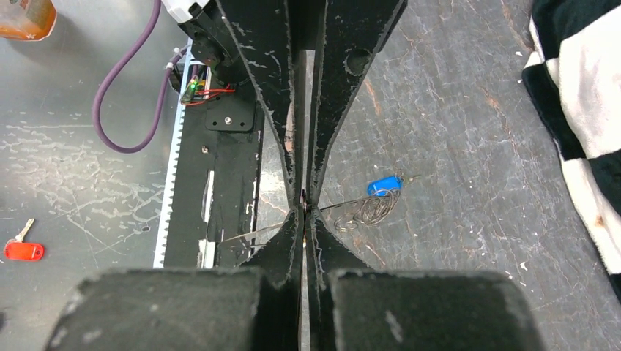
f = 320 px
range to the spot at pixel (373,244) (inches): 16.3
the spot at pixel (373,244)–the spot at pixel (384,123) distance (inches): 6.8
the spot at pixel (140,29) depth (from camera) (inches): 19.7
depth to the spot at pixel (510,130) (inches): 17.6
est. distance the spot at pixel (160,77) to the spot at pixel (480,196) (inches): 19.5
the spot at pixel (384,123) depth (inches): 17.9
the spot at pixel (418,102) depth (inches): 18.2
